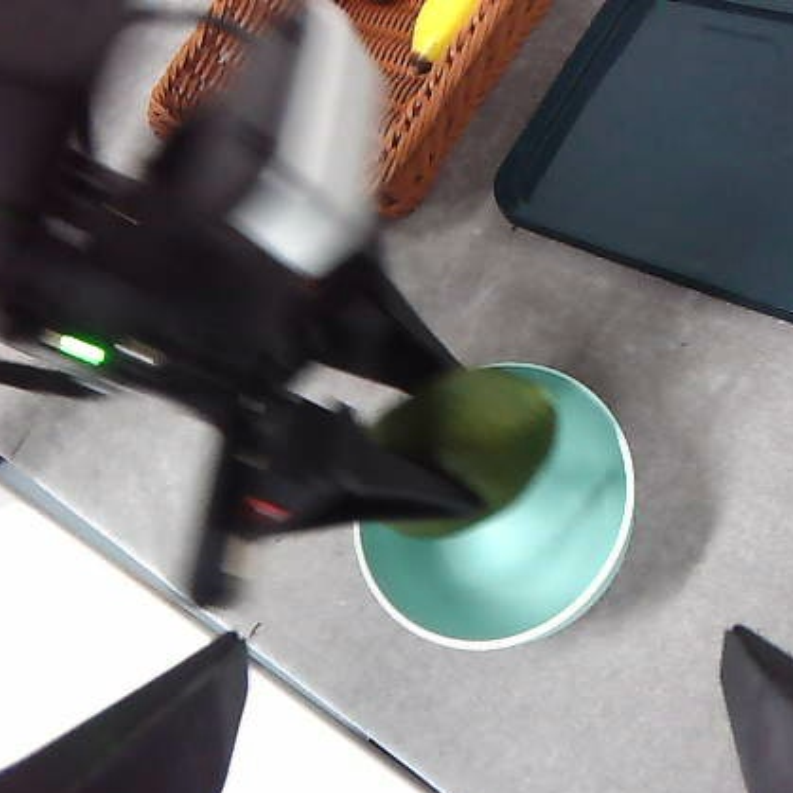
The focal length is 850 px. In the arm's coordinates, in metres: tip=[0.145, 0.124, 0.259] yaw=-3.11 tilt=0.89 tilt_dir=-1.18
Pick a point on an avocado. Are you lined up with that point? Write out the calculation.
Avocado: pixel (474, 434)
Where the gripper would land if lowered straight down: (730, 784)
Offset right in the picture: about -0.055 m
Offset up in the picture: about 0.101 m
Picture right, in the arm's axes = (cos(yaw), sin(yaw)) = (cos(-3.11), sin(-3.11)) = (-1.000, -0.032)
Picture up, in the arm's axes = (-sin(yaw), cos(yaw)) = (0.032, -1.000)
Move = offset right * picture right + offset up * picture up = -0.055 * (-1.000, -0.032) + 0.101 * (0.032, -1.000) = (0.058, -0.099) m
Goal = tip + move = (0.145, 0.124) + (0.058, -0.099) = (0.203, 0.025) m
Length of the move = sqrt(0.058^2 + (-0.099)^2) = 0.115 m
Lined up (within 0.02 m)? 0.115 >= 0.02, so no
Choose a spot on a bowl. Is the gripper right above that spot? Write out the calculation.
Bowl: pixel (564, 549)
Where the gripper would land if lowered straight down: (730, 784)
Offset right in the picture: about -0.060 m
Offset up in the picture: about 0.097 m
Picture right, in the arm's axes = (cos(yaw), sin(yaw)) = (cos(-3.11), sin(-3.11)) = (-1.000, -0.032)
Picture up, in the arm's axes = (-sin(yaw), cos(yaw)) = (0.032, -1.000)
Move = offset right * picture right + offset up * picture up = -0.060 * (-1.000, -0.032) + 0.097 * (0.032, -1.000) = (0.063, -0.095) m
Goal = tip + move = (0.145, 0.124) + (0.063, -0.095) = (0.208, 0.029) m
Length of the move = sqrt(0.063^2 + (-0.095)^2) = 0.114 m
Lined up (within 0.02 m)? 0.114 >= 0.02, so no
